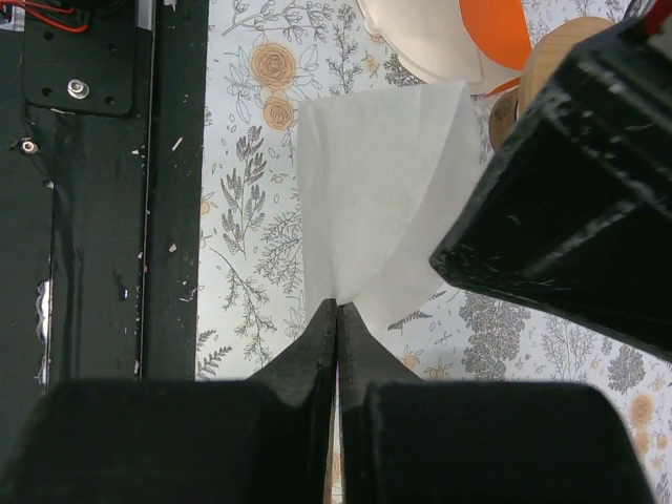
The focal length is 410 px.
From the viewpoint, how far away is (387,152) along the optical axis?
0.145 m

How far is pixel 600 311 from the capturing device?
3.89 inches

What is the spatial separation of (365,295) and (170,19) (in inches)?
12.66

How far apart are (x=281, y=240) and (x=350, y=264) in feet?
0.712

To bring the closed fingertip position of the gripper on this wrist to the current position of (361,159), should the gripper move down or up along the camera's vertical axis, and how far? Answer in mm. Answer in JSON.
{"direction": "up", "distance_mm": 55}

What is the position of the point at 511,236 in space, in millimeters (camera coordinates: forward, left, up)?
(105, -44, 5)

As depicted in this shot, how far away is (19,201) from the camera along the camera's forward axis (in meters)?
0.290

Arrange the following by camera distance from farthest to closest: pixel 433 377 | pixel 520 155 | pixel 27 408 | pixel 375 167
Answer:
1. pixel 433 377
2. pixel 27 408
3. pixel 375 167
4. pixel 520 155

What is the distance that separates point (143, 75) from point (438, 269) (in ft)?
0.975

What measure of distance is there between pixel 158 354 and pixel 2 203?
154 mm

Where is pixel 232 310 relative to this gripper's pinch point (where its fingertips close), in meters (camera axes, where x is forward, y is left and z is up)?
(0.195, 0.088, -0.026)

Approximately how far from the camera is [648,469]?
50.8cm

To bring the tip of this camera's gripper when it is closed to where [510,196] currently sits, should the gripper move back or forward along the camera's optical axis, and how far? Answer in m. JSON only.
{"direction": "back", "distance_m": 0.052}

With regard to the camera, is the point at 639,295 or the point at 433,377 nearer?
the point at 639,295

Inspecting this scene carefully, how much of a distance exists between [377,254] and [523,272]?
50mm

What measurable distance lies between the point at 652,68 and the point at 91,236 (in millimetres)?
339

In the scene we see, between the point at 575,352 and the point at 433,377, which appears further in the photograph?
the point at 575,352

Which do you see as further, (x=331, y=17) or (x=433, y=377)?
(x=433, y=377)

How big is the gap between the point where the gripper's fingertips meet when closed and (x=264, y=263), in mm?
213

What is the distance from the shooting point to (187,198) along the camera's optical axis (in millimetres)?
335

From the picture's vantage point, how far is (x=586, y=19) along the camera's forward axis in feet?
0.899

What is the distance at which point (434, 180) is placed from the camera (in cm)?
13.5

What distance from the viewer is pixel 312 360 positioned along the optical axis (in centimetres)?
8.8

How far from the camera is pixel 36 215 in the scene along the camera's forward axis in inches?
11.57

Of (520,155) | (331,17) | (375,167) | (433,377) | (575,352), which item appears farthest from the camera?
(575,352)

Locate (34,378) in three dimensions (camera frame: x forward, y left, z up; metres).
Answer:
(0.295, 0.222, -0.089)

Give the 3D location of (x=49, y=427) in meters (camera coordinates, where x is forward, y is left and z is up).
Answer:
(0.031, 0.022, -0.013)
